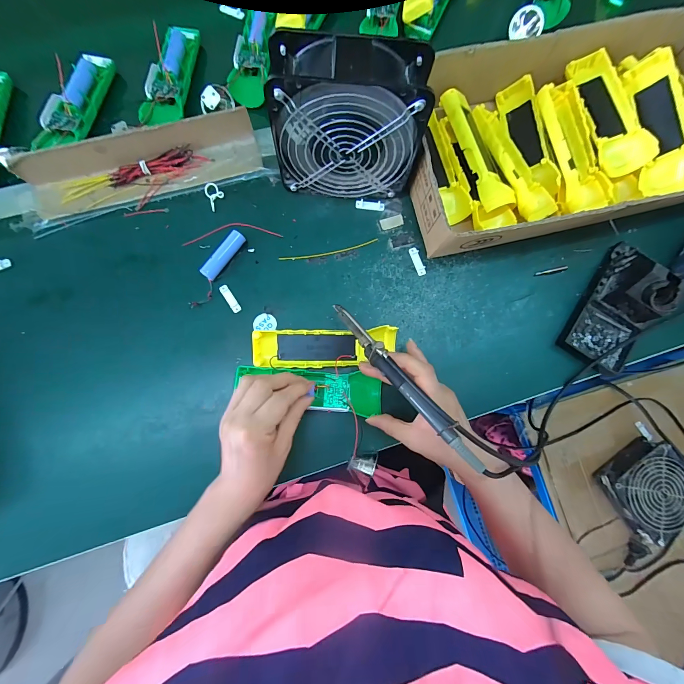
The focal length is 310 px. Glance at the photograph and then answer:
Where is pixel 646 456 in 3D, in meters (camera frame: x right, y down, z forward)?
(0.505, 0.189, 0.514)

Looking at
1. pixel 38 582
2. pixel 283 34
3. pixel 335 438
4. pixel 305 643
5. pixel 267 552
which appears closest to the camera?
pixel 305 643

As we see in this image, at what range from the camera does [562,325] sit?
1.267 ft

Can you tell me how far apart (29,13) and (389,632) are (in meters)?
1.033

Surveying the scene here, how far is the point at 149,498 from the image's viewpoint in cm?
37.5

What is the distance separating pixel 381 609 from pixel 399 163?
38.8 cm

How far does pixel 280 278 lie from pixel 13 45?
0.739 m

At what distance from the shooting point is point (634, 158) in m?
0.367

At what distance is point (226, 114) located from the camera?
388 mm

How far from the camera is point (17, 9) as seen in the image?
551 millimetres

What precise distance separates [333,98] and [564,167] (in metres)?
0.283

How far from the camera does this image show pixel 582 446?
1.782ft

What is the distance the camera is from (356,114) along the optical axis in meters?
0.289

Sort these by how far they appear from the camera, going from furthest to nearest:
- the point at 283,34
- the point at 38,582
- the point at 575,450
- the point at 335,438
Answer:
1. the point at 38,582
2. the point at 575,450
3. the point at 335,438
4. the point at 283,34

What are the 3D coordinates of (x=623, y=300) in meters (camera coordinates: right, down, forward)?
(0.364, -0.054, 0.400)

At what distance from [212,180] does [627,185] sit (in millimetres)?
523

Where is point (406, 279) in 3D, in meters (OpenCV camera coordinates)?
(0.082, -0.079, 0.391)

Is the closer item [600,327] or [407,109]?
[407,109]

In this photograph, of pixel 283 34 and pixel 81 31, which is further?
pixel 81 31

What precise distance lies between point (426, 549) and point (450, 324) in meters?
0.248

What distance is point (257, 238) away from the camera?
0.392m

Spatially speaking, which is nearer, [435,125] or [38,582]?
[435,125]

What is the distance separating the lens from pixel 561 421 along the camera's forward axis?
0.551 metres
